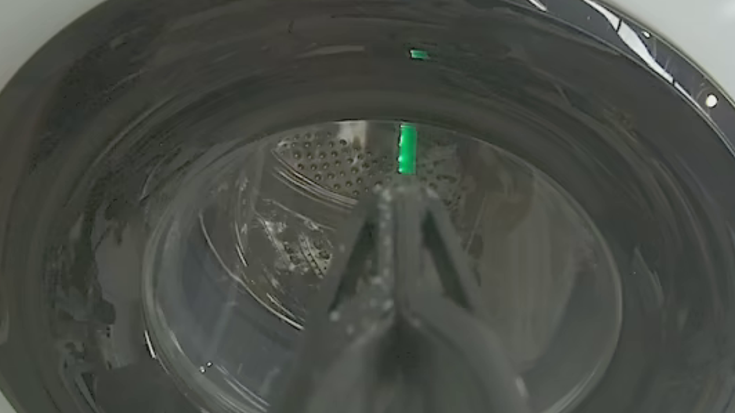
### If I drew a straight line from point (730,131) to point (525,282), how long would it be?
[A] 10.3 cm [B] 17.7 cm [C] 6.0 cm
B

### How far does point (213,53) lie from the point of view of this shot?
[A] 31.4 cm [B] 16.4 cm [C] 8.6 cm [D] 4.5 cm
A

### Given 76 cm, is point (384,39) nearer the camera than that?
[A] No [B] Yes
B

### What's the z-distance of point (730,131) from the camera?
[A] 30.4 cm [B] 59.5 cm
A

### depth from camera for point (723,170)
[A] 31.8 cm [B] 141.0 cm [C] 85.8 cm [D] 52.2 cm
A

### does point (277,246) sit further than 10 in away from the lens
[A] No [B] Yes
B

